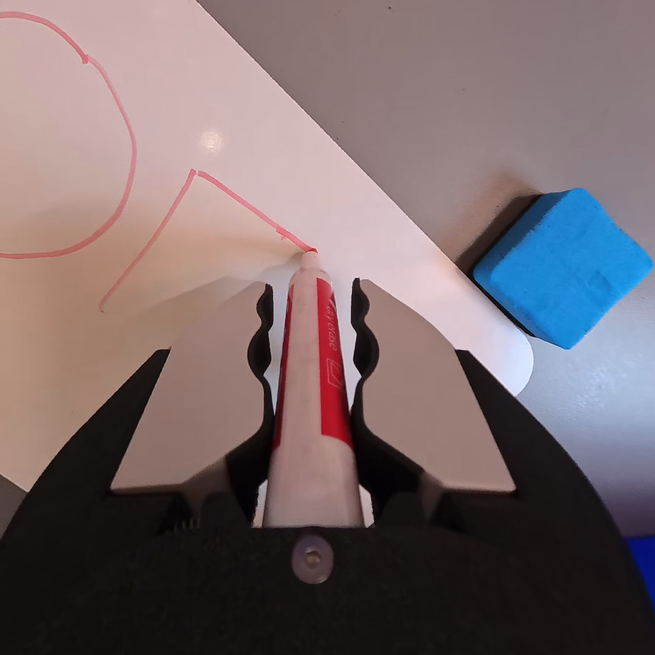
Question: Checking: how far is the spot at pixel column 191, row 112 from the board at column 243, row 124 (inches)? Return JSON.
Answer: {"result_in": 0.9}

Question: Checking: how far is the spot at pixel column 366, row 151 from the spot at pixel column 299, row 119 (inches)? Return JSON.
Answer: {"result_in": 1.2}

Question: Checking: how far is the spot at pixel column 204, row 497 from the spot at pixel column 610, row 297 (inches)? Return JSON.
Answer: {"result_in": 6.6}

